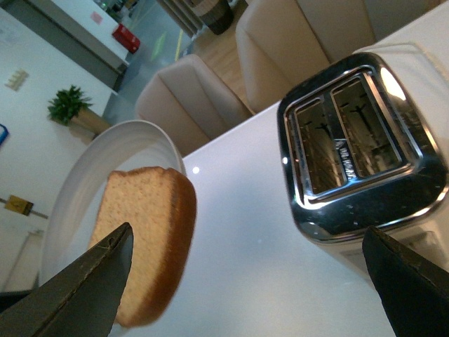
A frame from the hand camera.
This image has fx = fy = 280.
Give the depth of the bread near column 151, row 239 relative to the camera.
Answer: About 7.0 inches.
Give the depth of the toaster near column 360, row 161 relative to the camera.
Answer: About 11.8 inches.
Which way should I jog the tool to line it up with the bread near column 151, row 239, left or right?
Answer: Left.
